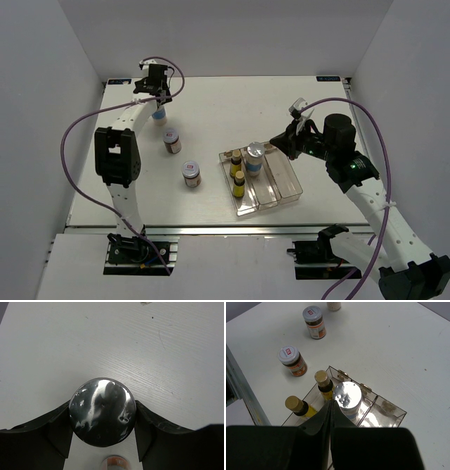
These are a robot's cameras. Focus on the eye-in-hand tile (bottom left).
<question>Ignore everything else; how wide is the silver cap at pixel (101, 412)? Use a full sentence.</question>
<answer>The silver cap at pixel (101, 412) has a width of 58 mm.</answer>
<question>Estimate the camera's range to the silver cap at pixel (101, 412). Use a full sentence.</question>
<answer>The silver cap at pixel (101, 412) is at a depth of 116 mm.</answer>
